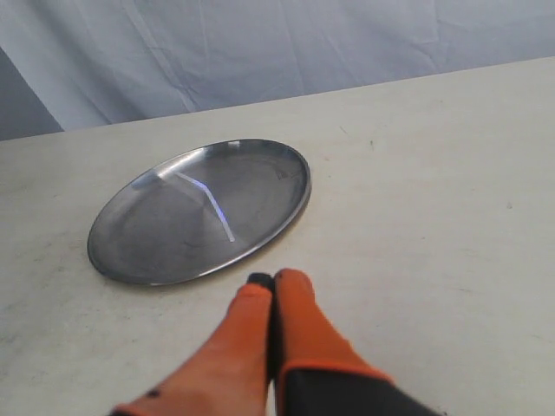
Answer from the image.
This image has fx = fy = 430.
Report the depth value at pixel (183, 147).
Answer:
Roughly 64.8 cm.
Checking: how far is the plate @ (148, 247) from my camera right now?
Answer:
Roughly 45.8 cm.
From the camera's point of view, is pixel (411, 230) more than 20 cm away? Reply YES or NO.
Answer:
YES.
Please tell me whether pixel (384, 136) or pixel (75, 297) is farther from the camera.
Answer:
Pixel (384, 136).
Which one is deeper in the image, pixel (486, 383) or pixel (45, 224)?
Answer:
Pixel (45, 224).
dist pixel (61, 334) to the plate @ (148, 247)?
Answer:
Roughly 11.4 cm.
